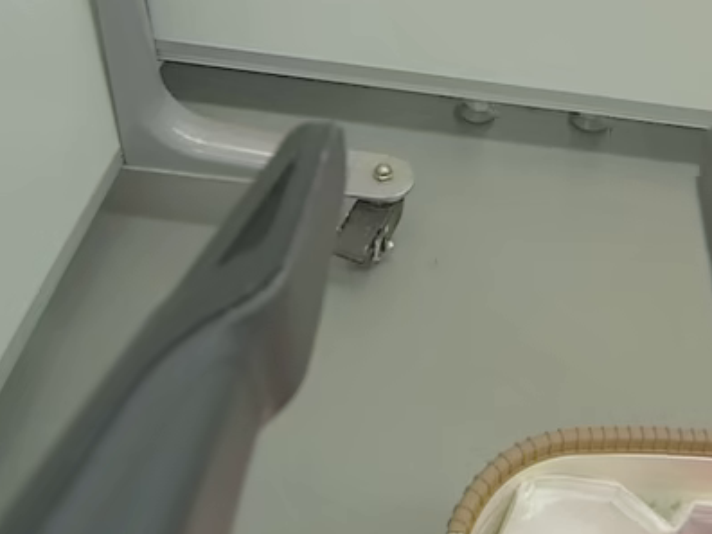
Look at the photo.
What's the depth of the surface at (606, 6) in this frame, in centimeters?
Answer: 64.6
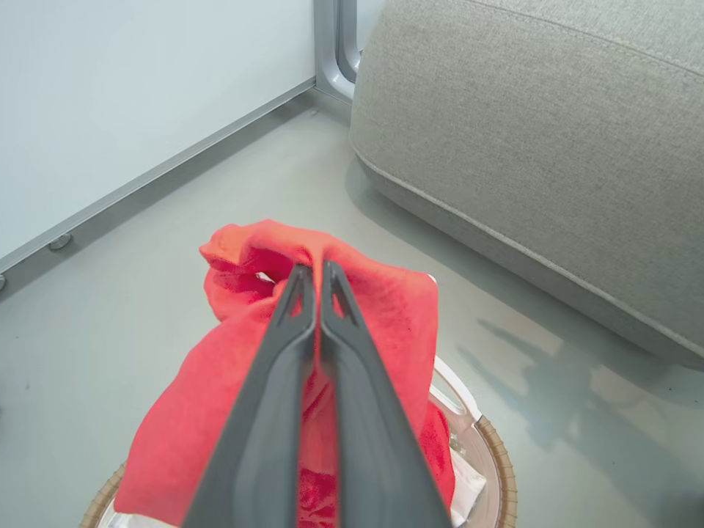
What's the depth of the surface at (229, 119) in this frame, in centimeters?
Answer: 58.4
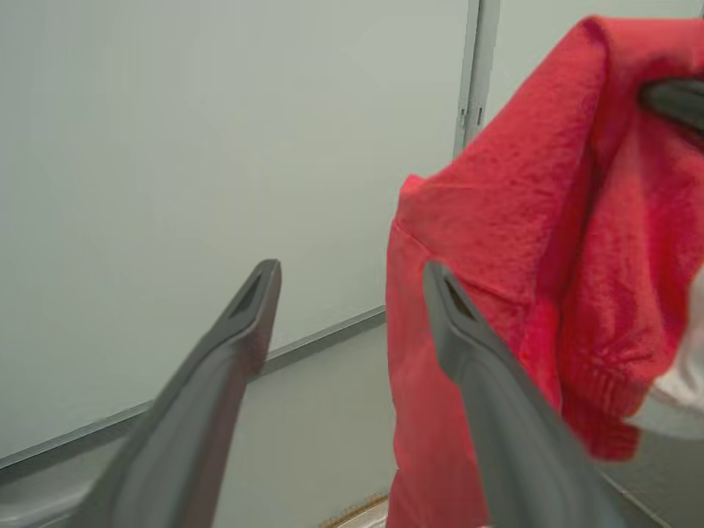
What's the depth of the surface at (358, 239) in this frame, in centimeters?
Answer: 69.7
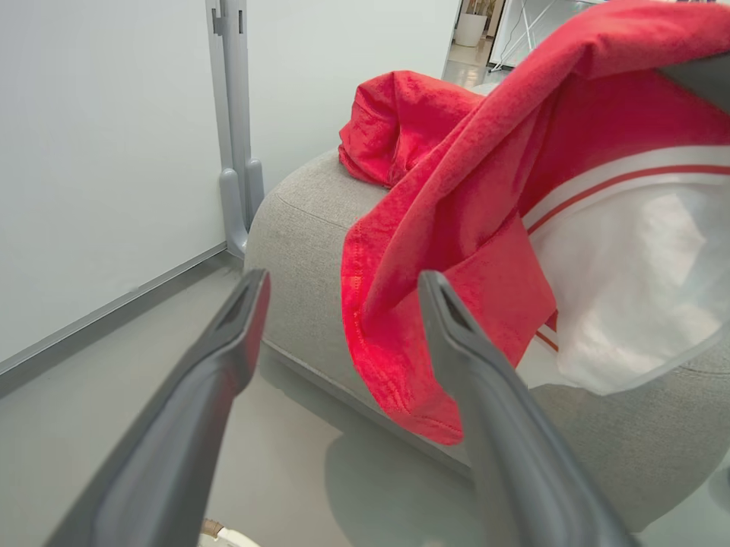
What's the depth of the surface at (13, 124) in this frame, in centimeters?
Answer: 37.3
